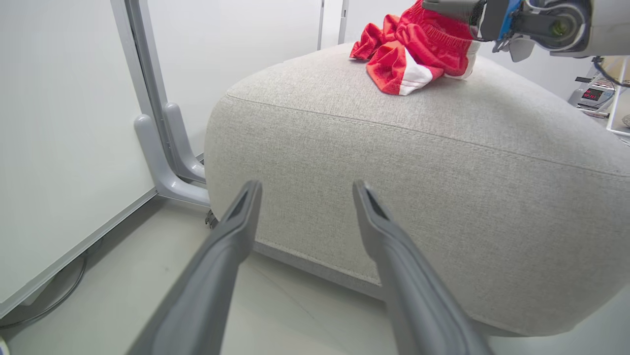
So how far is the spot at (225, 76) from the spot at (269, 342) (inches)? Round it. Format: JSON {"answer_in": 26}
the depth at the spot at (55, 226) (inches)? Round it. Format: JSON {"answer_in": 14}
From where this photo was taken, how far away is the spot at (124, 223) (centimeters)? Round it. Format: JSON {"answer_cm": 54}
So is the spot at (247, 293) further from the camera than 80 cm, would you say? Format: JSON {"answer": false}
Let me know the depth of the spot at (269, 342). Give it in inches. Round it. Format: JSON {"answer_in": 15}
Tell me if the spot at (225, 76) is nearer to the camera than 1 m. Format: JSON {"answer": true}
